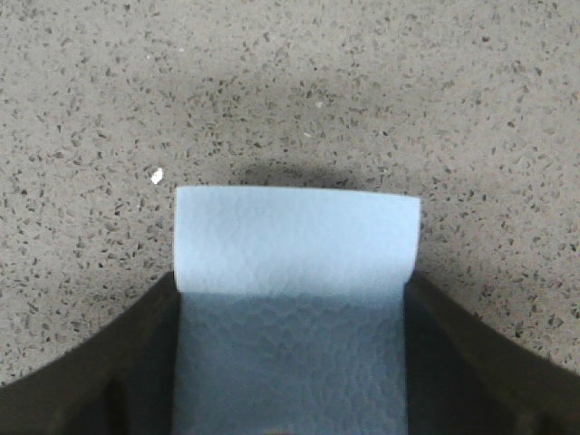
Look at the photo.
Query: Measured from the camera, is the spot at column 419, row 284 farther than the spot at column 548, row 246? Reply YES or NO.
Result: NO
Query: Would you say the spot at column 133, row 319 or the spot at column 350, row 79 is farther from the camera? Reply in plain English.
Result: Given the spot at column 133, row 319 and the spot at column 350, row 79, the farther one from the lens is the spot at column 350, row 79.
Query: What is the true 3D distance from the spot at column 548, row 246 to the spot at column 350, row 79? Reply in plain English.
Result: Between the spot at column 548, row 246 and the spot at column 350, row 79, the distance is 99 millimeters.
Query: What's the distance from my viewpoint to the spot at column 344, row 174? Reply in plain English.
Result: The range from the camera to the spot at column 344, row 174 is 170 millimeters.
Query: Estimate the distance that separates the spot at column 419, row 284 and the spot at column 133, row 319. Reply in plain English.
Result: As the crow flies, the spot at column 419, row 284 to the spot at column 133, row 319 is 63 millimeters.
